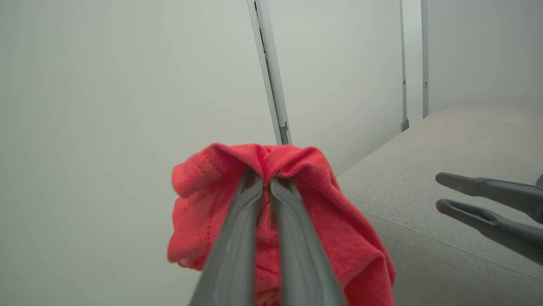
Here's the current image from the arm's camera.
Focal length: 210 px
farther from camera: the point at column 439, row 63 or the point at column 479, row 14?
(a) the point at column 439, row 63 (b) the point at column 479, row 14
a
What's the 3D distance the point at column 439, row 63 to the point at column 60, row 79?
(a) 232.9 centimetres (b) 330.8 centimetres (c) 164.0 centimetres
c
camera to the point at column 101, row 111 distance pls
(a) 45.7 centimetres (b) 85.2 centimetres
a
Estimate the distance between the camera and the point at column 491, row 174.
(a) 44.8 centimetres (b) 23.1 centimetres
a
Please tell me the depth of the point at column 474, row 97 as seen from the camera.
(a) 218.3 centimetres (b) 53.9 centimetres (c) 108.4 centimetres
c
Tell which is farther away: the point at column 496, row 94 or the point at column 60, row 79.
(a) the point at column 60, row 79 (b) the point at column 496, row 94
b
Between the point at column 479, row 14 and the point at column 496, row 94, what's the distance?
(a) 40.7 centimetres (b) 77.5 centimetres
a
